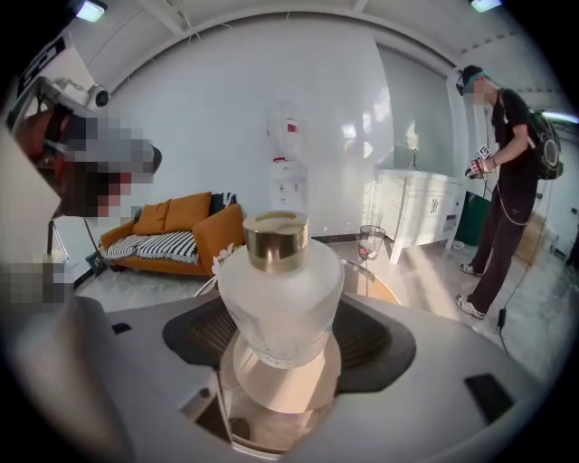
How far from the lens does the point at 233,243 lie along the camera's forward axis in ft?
3.768

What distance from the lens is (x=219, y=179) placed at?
121.4 cm

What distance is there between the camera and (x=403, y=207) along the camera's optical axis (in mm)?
877

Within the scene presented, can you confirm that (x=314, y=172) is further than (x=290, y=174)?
Yes

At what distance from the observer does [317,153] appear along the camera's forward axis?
3.744 ft

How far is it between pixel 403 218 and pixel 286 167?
3.252 ft

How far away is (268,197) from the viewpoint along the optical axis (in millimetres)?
1290

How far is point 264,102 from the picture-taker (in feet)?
3.144

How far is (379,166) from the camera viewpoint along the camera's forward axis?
3.806 ft

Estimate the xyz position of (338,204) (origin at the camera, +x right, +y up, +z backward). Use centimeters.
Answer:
(51.1, 21.5, -132.0)

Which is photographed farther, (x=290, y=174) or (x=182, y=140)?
(x=182, y=140)

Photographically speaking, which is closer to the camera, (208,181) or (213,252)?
(213,252)

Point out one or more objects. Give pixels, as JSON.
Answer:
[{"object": "container", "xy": [281, 299]}]

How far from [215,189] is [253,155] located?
1.657ft

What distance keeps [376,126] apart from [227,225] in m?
1.668

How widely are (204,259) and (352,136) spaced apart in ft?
5.197

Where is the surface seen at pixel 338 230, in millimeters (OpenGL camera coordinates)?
(550, -44, -1427)

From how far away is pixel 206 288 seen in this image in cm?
39.1
